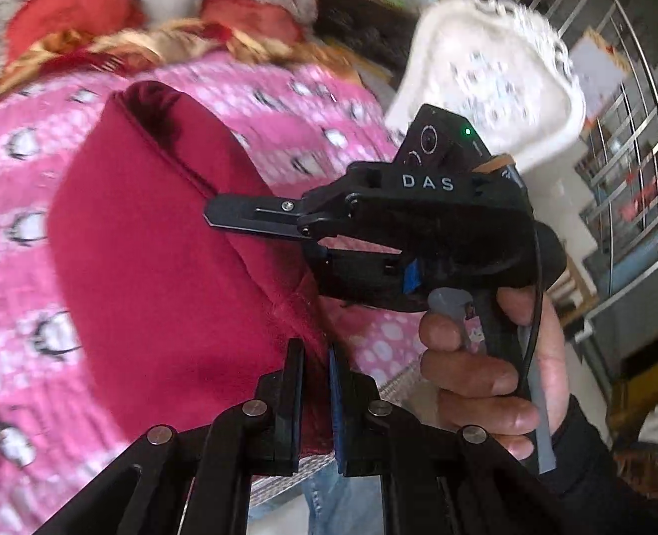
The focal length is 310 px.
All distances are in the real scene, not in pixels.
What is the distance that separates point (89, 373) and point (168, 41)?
0.53 metres

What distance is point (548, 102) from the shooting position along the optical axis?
516 millimetres

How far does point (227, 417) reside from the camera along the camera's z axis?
0.07 metres

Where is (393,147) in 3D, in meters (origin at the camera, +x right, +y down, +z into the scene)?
(0.129, -0.238, 0.570)

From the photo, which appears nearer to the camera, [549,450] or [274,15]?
[549,450]

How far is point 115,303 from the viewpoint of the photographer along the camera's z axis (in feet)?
0.49

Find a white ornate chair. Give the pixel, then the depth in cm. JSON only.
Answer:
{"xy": [492, 79], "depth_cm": 57.8}

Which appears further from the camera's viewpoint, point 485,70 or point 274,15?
point 274,15

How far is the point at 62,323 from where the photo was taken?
0.19 meters

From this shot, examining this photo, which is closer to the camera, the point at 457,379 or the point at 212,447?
the point at 212,447

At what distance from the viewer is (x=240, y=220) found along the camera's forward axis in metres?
0.13

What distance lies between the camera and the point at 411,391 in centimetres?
27.2

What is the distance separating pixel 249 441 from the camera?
0.226ft

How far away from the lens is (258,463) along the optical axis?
64 millimetres

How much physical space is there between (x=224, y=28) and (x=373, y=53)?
33.96 inches

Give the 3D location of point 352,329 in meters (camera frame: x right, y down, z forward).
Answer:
(0.023, 0.059, 0.292)

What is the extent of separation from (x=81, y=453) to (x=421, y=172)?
278 millimetres

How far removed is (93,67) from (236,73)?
255mm

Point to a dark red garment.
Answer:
(153, 269)
